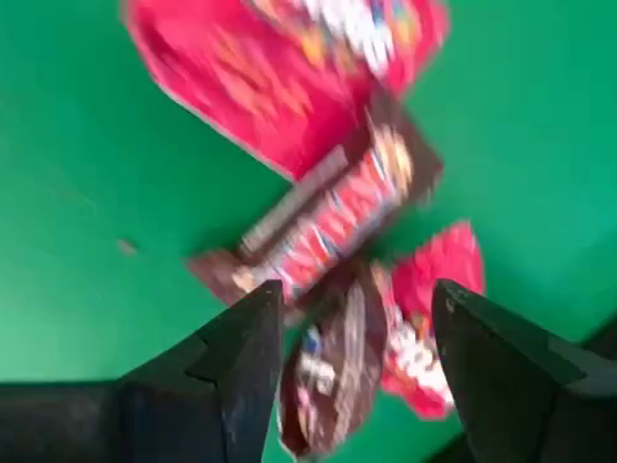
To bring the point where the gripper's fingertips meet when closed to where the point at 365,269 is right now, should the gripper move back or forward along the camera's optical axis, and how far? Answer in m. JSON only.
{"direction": "forward", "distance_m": 0.040}

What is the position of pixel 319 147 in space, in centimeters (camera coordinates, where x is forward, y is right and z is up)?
(13.8, 0.4, 2.8)

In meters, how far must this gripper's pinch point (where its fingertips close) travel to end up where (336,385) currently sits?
0.052

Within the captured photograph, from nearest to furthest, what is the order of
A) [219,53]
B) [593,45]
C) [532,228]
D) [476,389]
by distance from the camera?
1. [476,389]
2. [219,53]
3. [593,45]
4. [532,228]

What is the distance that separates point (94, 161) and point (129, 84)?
0.091 ft

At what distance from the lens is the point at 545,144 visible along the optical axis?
158mm

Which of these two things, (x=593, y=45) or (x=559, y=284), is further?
(x=559, y=284)

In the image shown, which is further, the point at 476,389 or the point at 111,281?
the point at 111,281

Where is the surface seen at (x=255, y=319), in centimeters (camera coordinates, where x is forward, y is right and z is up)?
(7.9, -1.0, -1.6)

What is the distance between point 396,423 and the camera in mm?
201

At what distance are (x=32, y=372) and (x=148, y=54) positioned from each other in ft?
0.414

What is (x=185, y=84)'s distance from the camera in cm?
12.7

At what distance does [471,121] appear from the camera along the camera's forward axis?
0.149 m

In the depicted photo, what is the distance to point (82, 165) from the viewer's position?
13.7 centimetres

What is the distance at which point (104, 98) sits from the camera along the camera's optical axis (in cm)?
13.0

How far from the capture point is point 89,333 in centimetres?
15.9

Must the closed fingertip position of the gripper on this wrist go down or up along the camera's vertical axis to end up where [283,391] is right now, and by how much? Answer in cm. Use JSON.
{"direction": "down", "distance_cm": 4.1}

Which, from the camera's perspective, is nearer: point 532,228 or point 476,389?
point 476,389

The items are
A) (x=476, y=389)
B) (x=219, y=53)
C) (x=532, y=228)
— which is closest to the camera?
(x=476, y=389)

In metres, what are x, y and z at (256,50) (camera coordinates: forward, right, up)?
(0.125, -0.016, 0.054)

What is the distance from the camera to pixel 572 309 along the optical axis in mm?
190

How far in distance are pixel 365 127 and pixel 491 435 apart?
9.1 centimetres

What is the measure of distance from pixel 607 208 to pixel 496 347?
0.454 ft

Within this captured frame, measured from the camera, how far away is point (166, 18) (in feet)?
0.398

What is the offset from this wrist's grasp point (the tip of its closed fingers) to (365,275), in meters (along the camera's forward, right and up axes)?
(0.038, 0.006, 0.002)

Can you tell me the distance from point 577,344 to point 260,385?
0.188 metres

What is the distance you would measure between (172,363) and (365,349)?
9.4 cm
